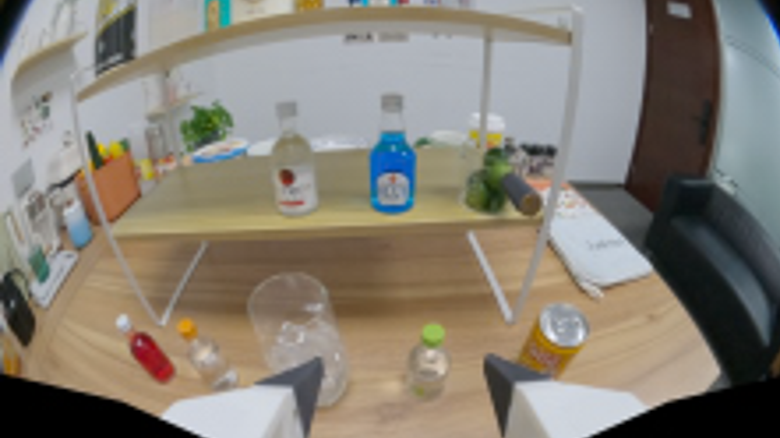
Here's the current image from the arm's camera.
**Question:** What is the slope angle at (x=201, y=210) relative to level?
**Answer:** 0°

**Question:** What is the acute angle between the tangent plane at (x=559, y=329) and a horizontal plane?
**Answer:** 5°

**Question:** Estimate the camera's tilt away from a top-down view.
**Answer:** 58°

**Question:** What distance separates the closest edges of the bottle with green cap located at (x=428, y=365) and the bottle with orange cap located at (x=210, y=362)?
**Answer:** 178 mm

